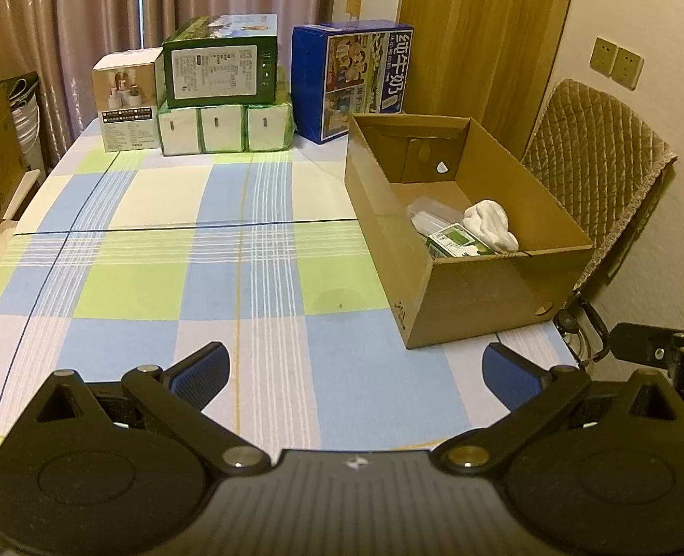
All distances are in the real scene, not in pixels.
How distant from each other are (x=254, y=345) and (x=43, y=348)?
10.69 inches

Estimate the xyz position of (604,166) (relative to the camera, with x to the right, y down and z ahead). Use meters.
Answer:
(0.608, -0.250, 0.723)

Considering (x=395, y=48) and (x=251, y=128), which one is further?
(x=395, y=48)

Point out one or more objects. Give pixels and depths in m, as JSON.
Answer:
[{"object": "small green-and-white carton", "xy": [457, 240], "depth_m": 0.458}, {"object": "open cardboard box", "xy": [491, 285], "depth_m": 0.369}, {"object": "checked tablecloth", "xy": [185, 260], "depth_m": 0.491}, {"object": "white cloth", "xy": [488, 223], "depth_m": 0.468}, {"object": "blue milk carton", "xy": [354, 77], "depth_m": 0.699}]

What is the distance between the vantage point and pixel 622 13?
0.586m

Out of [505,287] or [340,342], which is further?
[340,342]

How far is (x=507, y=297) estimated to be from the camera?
0.390 meters

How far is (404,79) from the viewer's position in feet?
2.673

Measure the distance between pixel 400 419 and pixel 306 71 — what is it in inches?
24.30

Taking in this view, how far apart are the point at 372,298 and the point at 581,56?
912 mm

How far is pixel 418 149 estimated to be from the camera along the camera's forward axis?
62.2cm

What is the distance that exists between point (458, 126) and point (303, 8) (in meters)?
1.194

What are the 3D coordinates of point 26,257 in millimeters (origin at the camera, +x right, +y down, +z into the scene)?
(-493, -22, 457)

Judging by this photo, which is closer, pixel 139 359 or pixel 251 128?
pixel 139 359

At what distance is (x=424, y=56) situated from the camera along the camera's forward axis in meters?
0.828

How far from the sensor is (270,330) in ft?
1.393

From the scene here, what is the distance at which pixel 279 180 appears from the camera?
64.0 cm

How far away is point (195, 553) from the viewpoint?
40 millimetres
